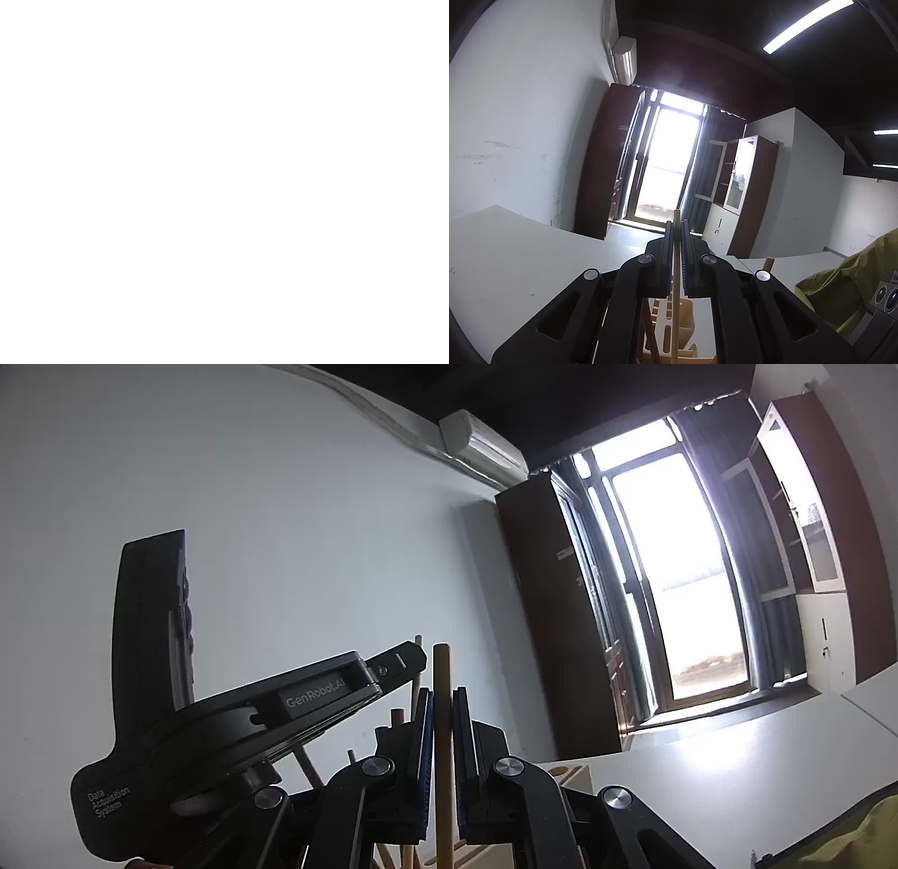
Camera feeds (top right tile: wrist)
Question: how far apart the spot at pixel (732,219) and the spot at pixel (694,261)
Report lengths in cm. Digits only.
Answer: 235.1

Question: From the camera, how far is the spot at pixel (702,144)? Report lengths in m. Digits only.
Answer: 3.092

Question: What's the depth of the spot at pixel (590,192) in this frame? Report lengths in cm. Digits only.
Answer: 191.4

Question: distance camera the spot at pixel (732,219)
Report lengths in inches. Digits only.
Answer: 89.0

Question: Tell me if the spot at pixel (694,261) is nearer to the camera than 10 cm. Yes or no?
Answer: yes

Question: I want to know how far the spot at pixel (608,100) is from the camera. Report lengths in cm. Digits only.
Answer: 179.4

